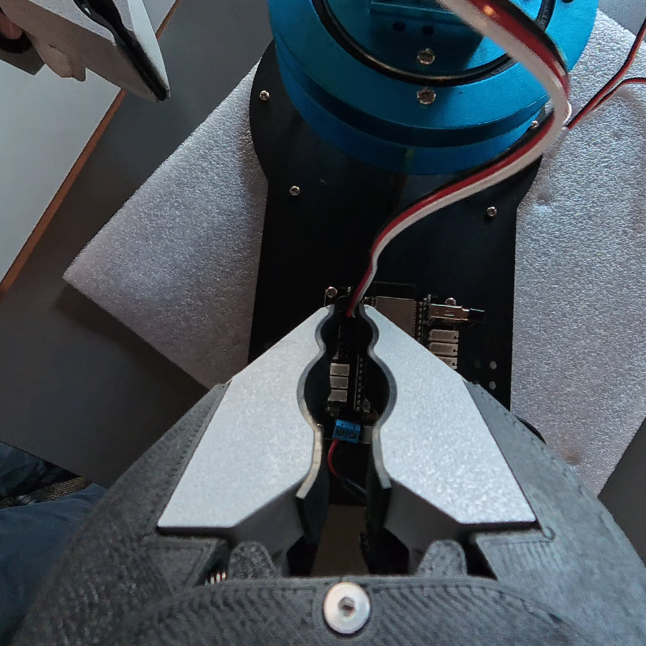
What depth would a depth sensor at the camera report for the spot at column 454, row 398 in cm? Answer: 8.8 centimeters.
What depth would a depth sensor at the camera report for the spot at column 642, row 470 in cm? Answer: 17.9 centimeters.
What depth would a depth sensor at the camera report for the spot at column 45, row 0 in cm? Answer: 18.0 centimeters.
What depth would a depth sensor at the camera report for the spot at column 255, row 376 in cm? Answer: 9.9 centimeters.
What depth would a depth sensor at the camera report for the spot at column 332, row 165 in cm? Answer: 20.5 centimeters.
